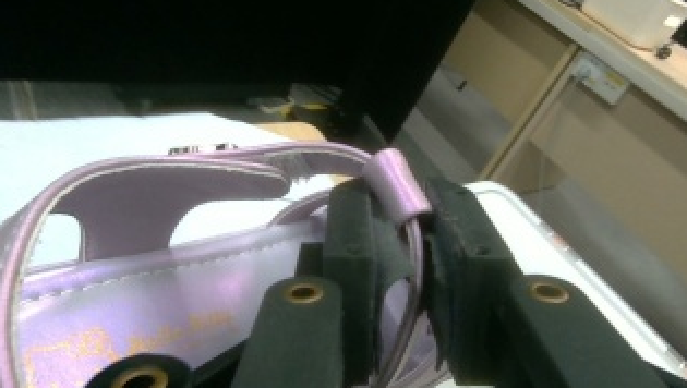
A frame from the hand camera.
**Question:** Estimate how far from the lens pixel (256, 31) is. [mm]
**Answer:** ~1340 millimeters

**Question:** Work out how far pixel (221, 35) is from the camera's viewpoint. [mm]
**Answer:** ~1296 millimeters

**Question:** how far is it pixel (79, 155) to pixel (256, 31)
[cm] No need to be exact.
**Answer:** ~97 centimeters

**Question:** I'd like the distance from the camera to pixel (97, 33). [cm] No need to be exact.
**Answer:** ~113 centimeters

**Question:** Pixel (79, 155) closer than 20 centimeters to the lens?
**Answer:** No

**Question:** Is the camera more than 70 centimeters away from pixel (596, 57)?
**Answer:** Yes

